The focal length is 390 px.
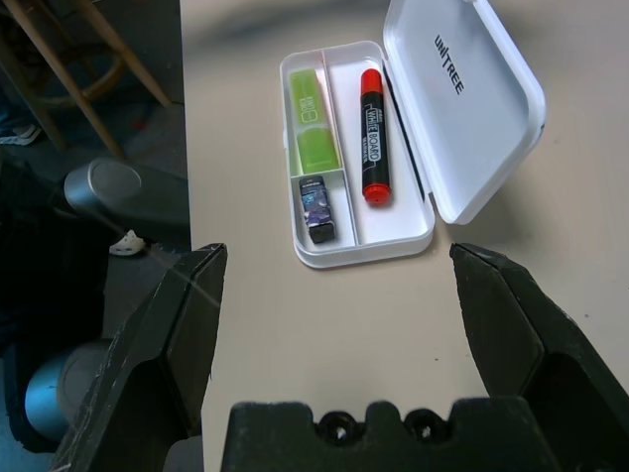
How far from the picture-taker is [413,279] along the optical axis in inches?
8.69

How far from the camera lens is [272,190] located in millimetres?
263

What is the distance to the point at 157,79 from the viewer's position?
149.5 centimetres

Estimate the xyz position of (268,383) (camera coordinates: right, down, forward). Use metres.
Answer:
(-0.024, 0.075, 0.199)

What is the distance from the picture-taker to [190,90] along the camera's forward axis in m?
0.34

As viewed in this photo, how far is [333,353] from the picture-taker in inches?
7.96

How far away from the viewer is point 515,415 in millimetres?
60

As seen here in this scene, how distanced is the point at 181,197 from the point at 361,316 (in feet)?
1.15

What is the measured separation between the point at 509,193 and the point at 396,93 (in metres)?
0.11

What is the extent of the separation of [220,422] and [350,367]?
0.07 metres

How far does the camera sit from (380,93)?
0.28 meters

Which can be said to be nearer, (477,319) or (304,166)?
(477,319)

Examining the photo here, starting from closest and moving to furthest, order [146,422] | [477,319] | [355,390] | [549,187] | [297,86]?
[146,422] → [477,319] → [355,390] → [549,187] → [297,86]

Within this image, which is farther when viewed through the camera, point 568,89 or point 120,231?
point 120,231

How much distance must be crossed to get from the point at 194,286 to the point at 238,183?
18.2cm

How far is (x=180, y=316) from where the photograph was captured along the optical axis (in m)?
0.09

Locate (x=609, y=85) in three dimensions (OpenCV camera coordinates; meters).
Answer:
(0.206, -0.105, 0.273)

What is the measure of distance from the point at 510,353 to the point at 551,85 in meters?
0.27

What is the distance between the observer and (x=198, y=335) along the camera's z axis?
0.10 metres

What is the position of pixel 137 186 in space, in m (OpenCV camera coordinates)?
(-0.209, -0.058, 0.456)

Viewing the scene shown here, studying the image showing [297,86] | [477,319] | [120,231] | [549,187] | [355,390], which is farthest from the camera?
[120,231]

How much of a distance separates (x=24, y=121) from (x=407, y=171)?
5.407 feet

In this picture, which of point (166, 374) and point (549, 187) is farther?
point (549, 187)
